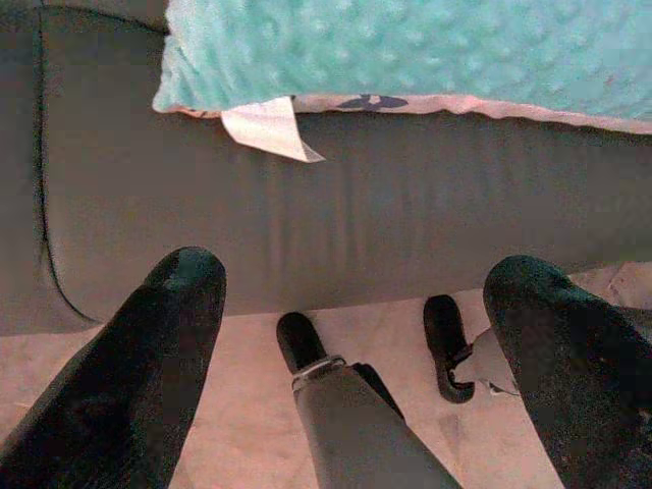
Along the camera's viewing axis, the floor seen at x=234, y=408 is 69 cm out.
The white tag seen at x=267, y=128 and the floor seen at x=234, y=408 are 58 cm apart.
The depth of point x=603, y=153 is 29 cm.
From the lens, the white tag seen at x=267, y=128 is about 23 cm away.
Between point x=125, y=195 and point x=421, y=251, the distance is 19 cm.
Between point x=572, y=37 and point x=345, y=282, the one that comes first in depth is point x=572, y=37.
